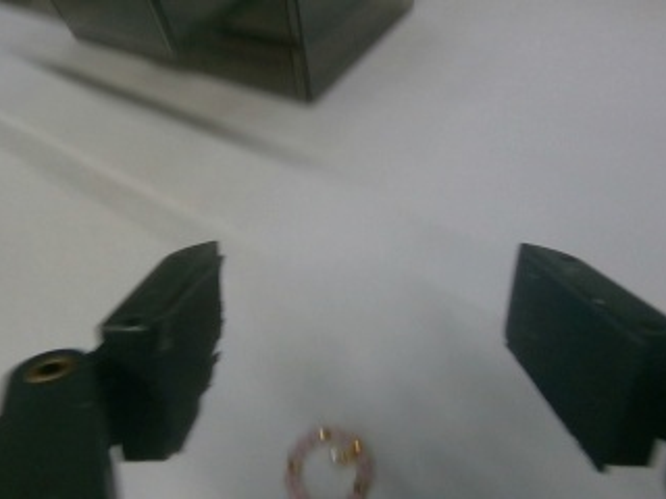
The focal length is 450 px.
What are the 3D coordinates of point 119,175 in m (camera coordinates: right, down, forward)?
(-0.117, -0.041, 0.244)

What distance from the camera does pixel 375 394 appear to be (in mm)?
157

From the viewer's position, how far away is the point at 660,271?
17.6 centimetres

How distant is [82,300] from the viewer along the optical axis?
194 mm

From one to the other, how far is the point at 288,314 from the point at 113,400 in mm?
113

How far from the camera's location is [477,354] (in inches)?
6.40

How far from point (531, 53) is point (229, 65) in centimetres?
18.5

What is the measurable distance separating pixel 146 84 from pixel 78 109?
47 mm

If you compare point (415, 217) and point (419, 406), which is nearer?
point (419, 406)

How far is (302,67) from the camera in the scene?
0.246 metres

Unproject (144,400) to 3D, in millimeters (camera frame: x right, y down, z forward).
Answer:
(-29, 23, 68)

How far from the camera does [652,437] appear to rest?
0.069 meters

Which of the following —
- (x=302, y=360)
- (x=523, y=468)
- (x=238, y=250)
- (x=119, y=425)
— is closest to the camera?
(x=119, y=425)

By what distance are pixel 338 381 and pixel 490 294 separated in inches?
2.68

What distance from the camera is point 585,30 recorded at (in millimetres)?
288

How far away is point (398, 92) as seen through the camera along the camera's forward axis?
0.875 feet

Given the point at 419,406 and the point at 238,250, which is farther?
the point at 238,250

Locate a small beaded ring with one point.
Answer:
(331, 464)
